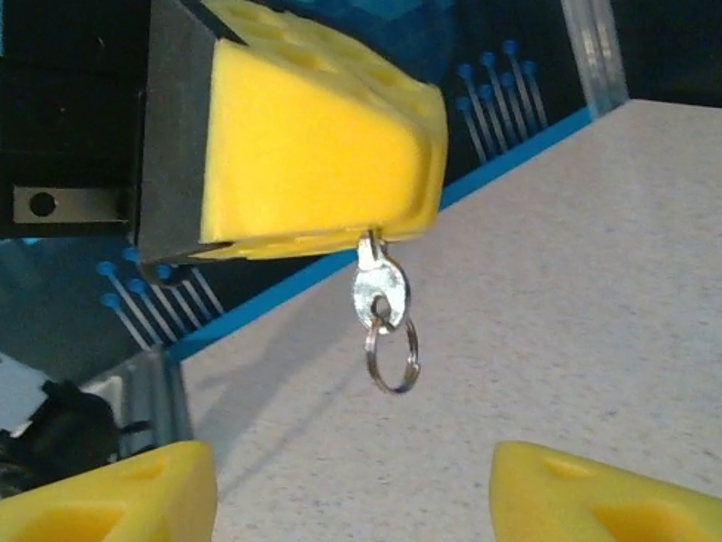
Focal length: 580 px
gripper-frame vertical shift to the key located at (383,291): Up: 2 centimetres.
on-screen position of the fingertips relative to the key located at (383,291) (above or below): Below.
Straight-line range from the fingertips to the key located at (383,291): 3 centimetres.
